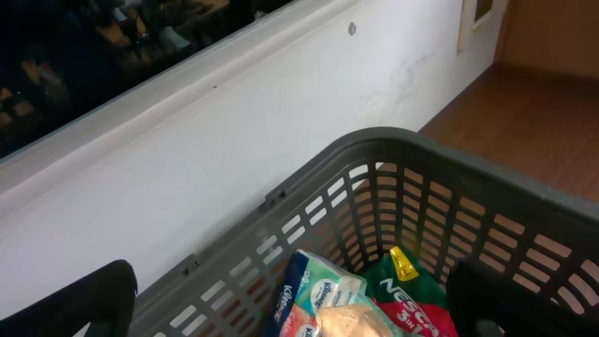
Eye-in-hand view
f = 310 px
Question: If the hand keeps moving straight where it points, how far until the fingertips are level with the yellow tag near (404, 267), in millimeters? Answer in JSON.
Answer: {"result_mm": 270}

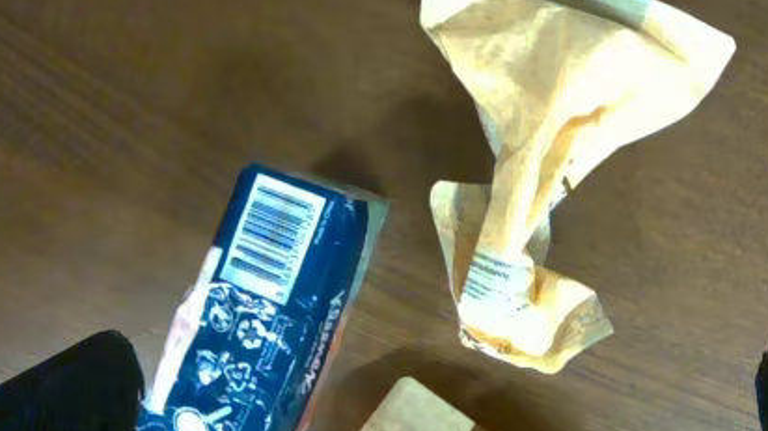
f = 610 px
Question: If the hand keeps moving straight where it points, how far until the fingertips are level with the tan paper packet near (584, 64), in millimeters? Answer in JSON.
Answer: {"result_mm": 188}

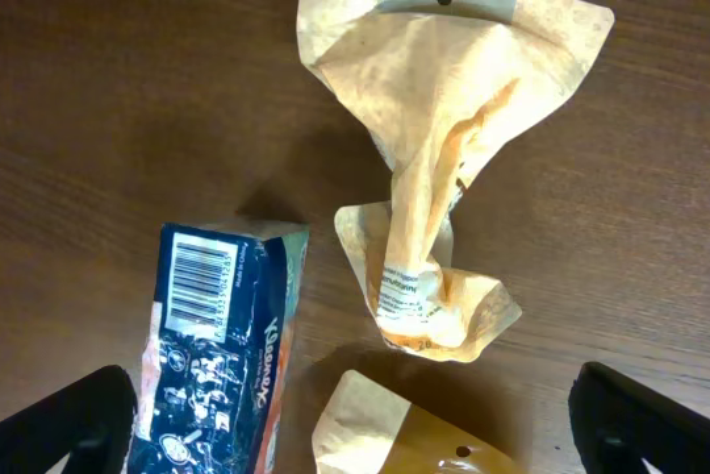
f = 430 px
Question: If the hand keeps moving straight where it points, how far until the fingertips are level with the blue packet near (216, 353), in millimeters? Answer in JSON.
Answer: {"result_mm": 80}

